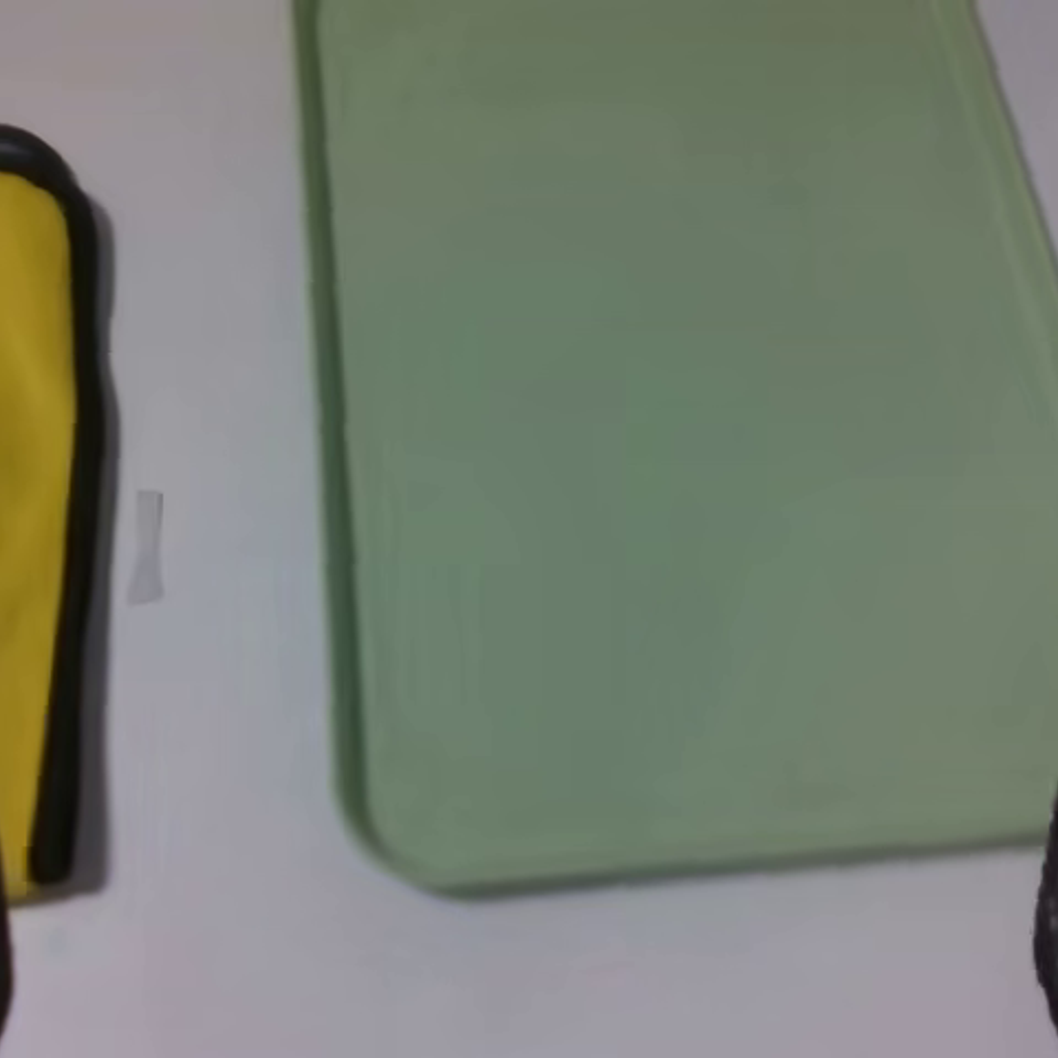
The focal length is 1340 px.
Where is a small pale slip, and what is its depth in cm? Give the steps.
Position in the image: (148, 547)
Endpoints: (146, 490), (146, 602)
Span in pixels = 602 - 490 = 112 px
Real span: about 3.9 cm
Depth = focal length * real span / span in pixels = 1340 * 3.9 / 112 = 46.7 cm
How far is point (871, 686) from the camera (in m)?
0.424
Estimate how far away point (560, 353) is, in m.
0.468
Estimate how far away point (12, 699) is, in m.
0.414
